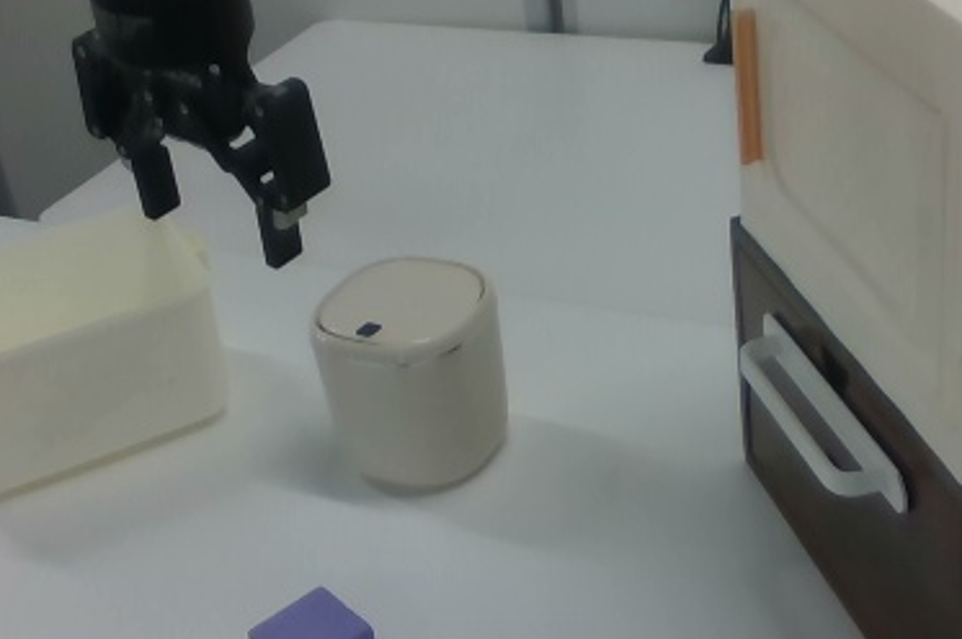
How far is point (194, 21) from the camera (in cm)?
73.0
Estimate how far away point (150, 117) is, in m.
0.79
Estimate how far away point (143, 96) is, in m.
0.78
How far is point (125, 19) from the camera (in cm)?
72.8
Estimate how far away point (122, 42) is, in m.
0.74
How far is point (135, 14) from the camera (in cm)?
72.4
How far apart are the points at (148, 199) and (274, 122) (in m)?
0.14
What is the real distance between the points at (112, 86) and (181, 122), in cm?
7.3
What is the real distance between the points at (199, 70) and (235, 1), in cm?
3.8
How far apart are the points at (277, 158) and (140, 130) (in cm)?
9.3
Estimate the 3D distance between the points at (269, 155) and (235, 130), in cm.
3.5
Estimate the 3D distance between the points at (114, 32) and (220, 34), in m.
0.05
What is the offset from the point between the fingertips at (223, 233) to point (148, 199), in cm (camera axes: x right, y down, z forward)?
-4.2, -1.9, 0.8
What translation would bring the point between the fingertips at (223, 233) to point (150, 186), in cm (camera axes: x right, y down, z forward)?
-4.0, -2.6, 0.6
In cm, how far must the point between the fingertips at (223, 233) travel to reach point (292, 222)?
6.1
